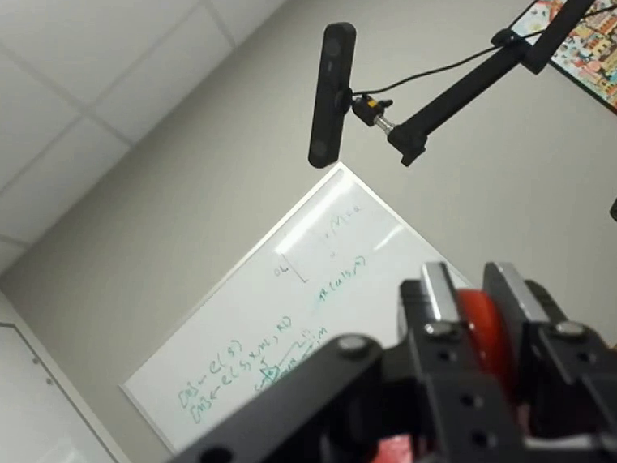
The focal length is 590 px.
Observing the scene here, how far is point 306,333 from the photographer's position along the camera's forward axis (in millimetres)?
2633

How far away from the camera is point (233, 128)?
9.662ft

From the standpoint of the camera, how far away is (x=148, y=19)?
2.628 meters

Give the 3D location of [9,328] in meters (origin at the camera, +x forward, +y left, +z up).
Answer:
(2.861, 1.373, -0.450)

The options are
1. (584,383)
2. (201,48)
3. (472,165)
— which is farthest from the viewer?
(201,48)

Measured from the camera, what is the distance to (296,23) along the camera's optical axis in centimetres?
297.8

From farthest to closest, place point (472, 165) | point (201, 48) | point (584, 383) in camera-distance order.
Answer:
point (201, 48)
point (472, 165)
point (584, 383)

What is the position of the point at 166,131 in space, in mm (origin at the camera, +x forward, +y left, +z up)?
(3057, 706, 500)

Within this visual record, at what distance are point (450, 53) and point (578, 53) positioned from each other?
1.808 feet

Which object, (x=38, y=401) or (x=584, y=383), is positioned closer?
(x=584, y=383)

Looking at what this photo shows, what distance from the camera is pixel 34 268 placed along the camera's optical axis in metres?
3.111

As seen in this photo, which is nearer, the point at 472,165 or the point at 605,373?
the point at 605,373

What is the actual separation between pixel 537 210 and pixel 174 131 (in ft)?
5.853

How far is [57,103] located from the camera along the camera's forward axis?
2.618 m

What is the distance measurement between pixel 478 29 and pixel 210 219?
60.01 inches

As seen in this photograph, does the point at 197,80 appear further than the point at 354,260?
Yes

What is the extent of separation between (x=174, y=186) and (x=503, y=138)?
1567 millimetres

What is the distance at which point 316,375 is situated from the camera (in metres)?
0.110

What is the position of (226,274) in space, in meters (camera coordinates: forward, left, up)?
(2.793, 0.376, -0.200)

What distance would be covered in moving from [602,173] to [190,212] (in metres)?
1.867

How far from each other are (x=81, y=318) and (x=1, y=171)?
2.538ft

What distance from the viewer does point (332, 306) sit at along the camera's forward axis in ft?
8.589

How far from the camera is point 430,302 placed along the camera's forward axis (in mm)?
143
